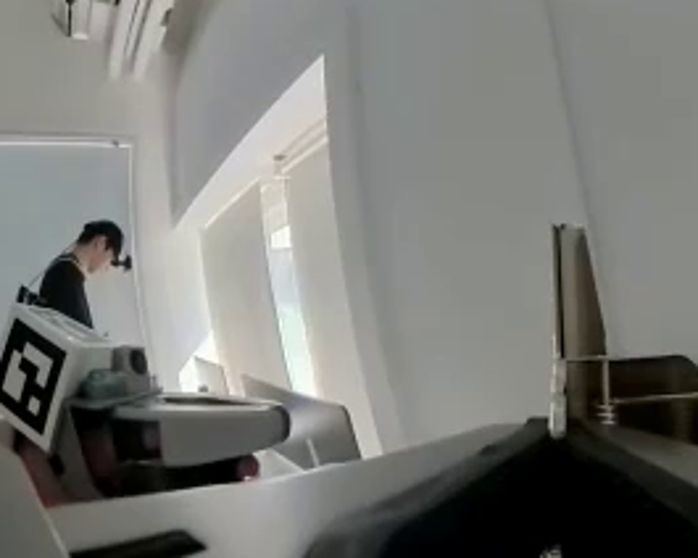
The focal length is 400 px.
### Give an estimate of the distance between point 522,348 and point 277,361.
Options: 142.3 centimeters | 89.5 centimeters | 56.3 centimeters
142.3 centimeters

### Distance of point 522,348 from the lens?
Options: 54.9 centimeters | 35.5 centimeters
54.9 centimeters

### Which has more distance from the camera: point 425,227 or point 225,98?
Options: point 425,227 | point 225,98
point 225,98

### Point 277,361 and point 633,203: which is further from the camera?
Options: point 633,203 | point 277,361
point 277,361

